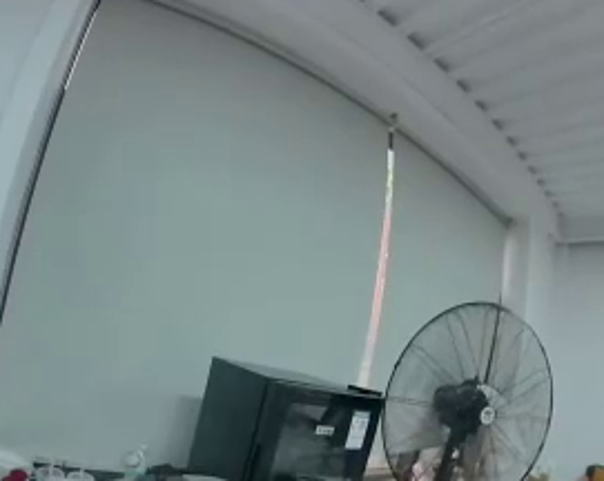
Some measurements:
How far into the scene is the standing fan @ 466,413, counting from the camera? (in m)
1.25 m, roughly.
From the camera, how far is the spot at 404,54? (in m)
It's roughly 2.08 m from the lens.
Give me the direct distance from the standing fan @ 466,413 to the spot at 386,364. (in m)
approx 0.76 m
At what distance from the camera does the spot at 386,364 appear? (in m)
Depth: 1.99 m.
How far from the spot at 333,143 is the spot at 275,221? (in m)
0.62 m
What's the distance to the spot at 333,143 from the camera position? (in m)
About 1.93 m from the camera.
Where along the depth axis is the spot at 308,177, counting from the camera? (in m)
It's 1.78 m away.
Find the depth of the spot at 275,221. (in m)
About 1.60 m from the camera.
